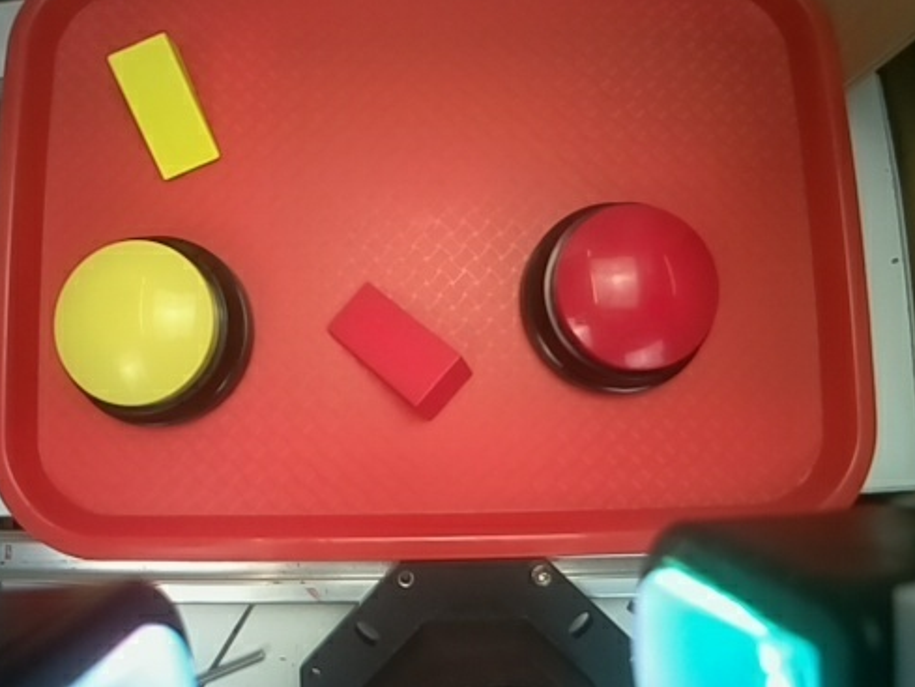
**Question:** If the robot exchanged the positions of the yellow button near (141, 322) and the red wedge, would the red wedge appear on the left or right of the yellow button near (141, 322)?
**Answer:** left

**Question:** Would turning the camera left swing it away from or toward the yellow button near (141, 322)?
**Answer:** toward

**Question:** After a quarter turn to the left, which edge would the red button near (625, 292) be closer to, the top or bottom?
**Answer:** top

**Question:** Trimming the picture from its right side, which would disappear sooner: the red wedge or the red button near (625, 292)?
**Answer:** the red button

